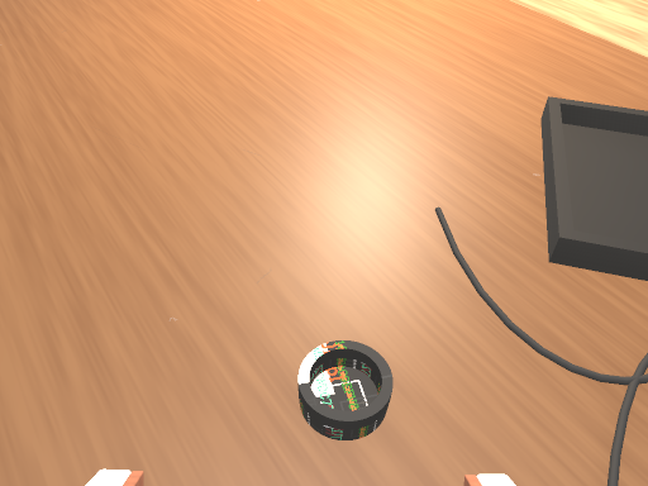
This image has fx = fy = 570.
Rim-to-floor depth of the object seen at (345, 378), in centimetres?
1.2

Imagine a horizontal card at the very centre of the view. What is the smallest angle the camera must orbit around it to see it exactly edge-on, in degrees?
42

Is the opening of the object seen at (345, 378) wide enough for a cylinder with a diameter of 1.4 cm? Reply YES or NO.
YES.

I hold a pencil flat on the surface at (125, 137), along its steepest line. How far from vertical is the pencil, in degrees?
90

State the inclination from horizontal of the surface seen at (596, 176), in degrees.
0

